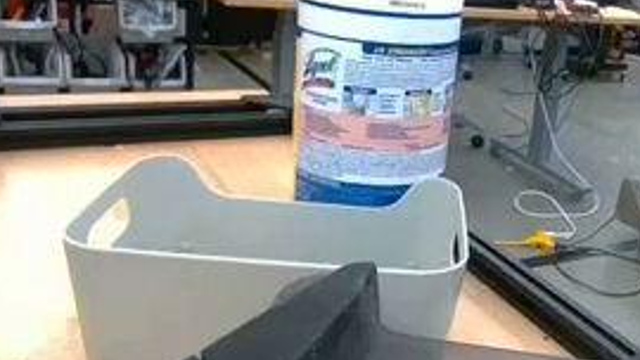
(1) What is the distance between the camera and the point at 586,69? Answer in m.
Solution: about 4.701m
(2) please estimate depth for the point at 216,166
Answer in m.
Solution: about 0.768m
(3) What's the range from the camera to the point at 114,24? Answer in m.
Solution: about 2.443m
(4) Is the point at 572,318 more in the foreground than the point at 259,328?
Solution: nope
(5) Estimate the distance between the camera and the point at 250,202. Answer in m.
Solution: about 0.533m
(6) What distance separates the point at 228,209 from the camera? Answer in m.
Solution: about 0.538m
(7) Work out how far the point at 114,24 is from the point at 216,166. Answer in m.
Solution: about 1.804m
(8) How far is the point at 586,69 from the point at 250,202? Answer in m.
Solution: about 4.574m
